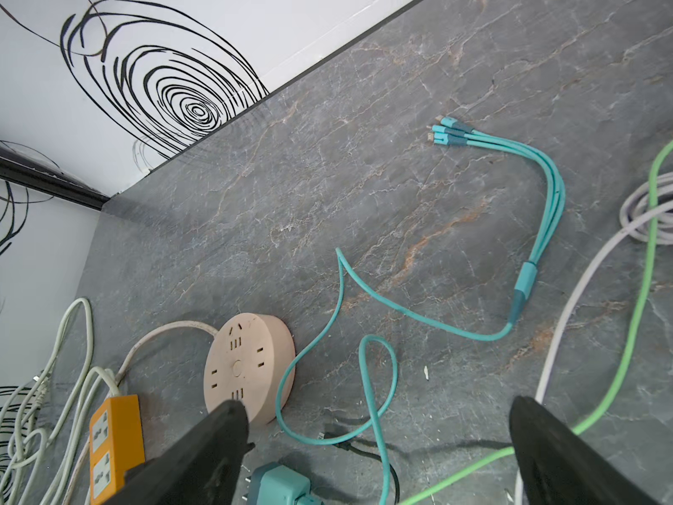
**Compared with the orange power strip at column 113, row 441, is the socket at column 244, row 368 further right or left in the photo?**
Right

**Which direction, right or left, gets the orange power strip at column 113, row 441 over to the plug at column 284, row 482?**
Right

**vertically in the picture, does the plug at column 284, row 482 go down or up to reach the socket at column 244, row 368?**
Up

